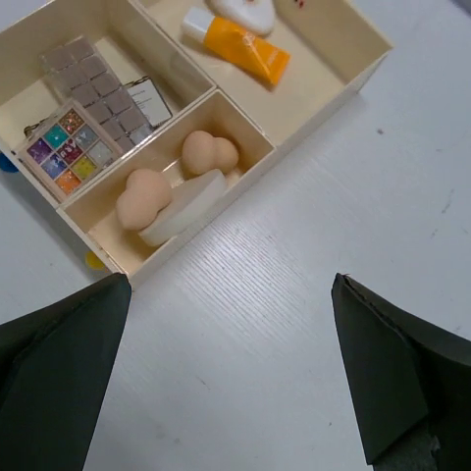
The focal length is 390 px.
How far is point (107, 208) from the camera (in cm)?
34.7
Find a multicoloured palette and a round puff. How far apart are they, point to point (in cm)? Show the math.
Multicoloured palette: at (71, 147), depth ≈ 33.6 cm
Round puff: at (146, 195), depth ≈ 30.9 cm
Difference across the image ≈ 8.7 cm
Depth difference = 33.6 - 30.9 = 2.7 cm
Distance = sqrt(difference across the image^2 + depth difference^2) = sqrt(8.7^2 + 2.7^2) = 9.1 cm
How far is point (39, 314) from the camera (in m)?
0.10
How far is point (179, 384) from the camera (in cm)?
33.7
